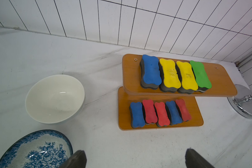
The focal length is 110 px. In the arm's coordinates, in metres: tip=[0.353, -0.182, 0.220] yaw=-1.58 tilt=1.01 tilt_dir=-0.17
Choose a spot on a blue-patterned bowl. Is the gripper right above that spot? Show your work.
Blue-patterned bowl: pixel (30, 160)
Going straight down, the gripper lands at: (112, 156)
Error right in the image ≈ -0.171 m
Error up in the image ≈ -0.007 m
Image right, in the arm's axes = (cos(yaw), sin(yaw)) = (cos(-1.58), sin(-1.58)) = (-0.009, -1.000)
Image up, in the arm's axes = (-sin(yaw), cos(yaw)) = (1.000, -0.009)
Move = error right × image right + error up × image up = -0.171 × (-0.009, -1.000) + (-0.007) × (1.000, -0.009) = (-0.005, 0.171) m
Target = tip + move = (0.353, -0.182) + (-0.005, 0.171) = (0.348, -0.011) m
Distance to move = √((-0.005)² + 0.171²) = 0.171 m
Lined up (within 0.02 m)? 0.171 ≥ 0.02, so no
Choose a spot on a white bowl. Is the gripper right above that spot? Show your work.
White bowl: pixel (55, 98)
Going straight down, the gripper lands at: (112, 156)
Error right in the image ≈ -0.171 m
Error up in the image ≈ 0.131 m
Image right, in the arm's axes = (cos(yaw), sin(yaw)) = (cos(-1.58), sin(-1.58)) = (-0.009, -1.000)
Image up, in the arm's axes = (-sin(yaw), cos(yaw)) = (1.000, -0.009)
Move = error right × image right + error up × image up = -0.171 × (-0.009, -1.000) + 0.131 × (1.000, -0.009) = (0.133, 0.170) m
Target = tip + move = (0.353, -0.182) + (0.133, 0.170) = (0.486, -0.012) m
Distance to move = √(0.133² + 0.170²) = 0.216 m
Lined up (within 0.02 m)? 0.216 ≥ 0.02, so no
